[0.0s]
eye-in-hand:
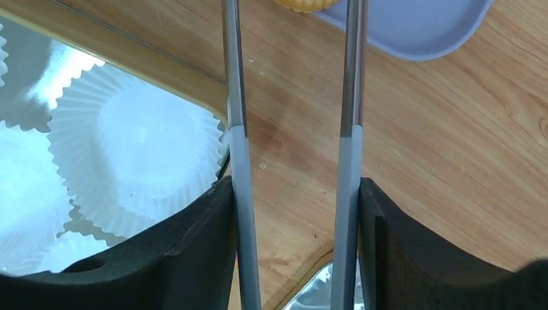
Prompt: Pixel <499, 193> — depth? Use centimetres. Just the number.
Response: 24.4

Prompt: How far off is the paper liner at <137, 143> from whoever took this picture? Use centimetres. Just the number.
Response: 21.7

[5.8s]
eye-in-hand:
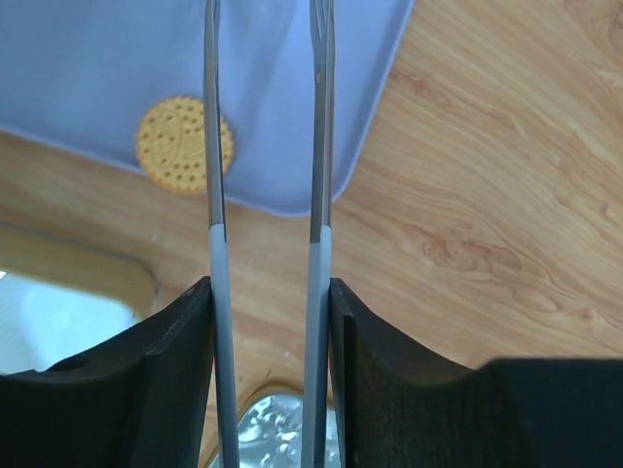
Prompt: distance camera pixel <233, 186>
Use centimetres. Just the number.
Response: 23.1

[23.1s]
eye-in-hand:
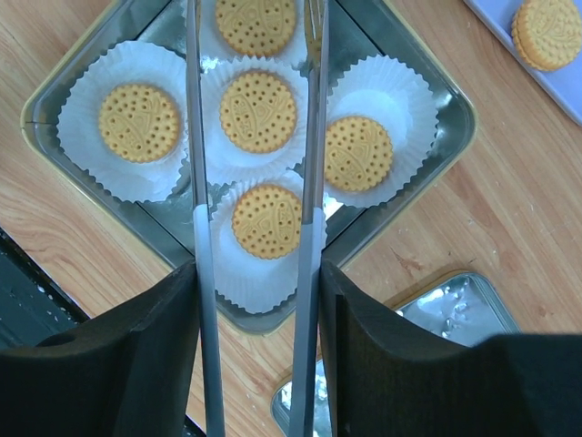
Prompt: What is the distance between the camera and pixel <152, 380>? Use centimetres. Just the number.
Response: 8.4

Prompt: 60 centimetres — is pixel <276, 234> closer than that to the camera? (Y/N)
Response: Y.

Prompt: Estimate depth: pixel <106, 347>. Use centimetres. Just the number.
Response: 6.5

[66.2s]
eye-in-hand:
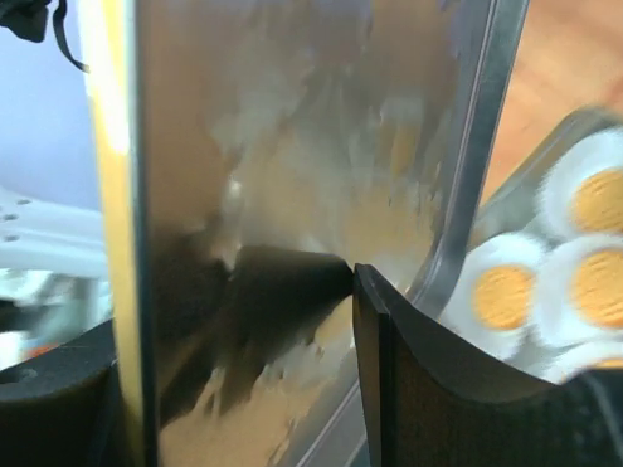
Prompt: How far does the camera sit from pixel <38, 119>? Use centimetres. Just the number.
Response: 68.6

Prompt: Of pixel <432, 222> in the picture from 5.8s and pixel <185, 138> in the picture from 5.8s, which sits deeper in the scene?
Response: pixel <432, 222> in the picture from 5.8s

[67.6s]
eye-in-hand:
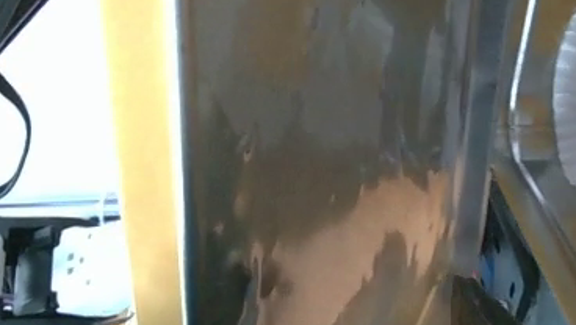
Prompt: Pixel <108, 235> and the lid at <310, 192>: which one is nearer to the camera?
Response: lid at <310, 192>

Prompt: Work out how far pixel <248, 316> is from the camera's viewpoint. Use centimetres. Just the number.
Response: 8.3

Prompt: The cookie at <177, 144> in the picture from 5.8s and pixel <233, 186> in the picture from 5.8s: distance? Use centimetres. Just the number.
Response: 4.0

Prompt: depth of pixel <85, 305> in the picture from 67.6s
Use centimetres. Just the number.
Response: 50.8

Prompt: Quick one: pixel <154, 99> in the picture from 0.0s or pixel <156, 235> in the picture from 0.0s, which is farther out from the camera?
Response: pixel <154, 99> in the picture from 0.0s

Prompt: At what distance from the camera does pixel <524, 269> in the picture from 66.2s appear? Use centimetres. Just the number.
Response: 39.1

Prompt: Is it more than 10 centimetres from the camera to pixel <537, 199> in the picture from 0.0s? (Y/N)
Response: Y.

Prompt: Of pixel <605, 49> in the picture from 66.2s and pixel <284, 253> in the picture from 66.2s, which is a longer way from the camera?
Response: pixel <605, 49> in the picture from 66.2s

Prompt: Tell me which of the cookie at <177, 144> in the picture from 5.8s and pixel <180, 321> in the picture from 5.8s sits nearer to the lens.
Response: pixel <180, 321> in the picture from 5.8s

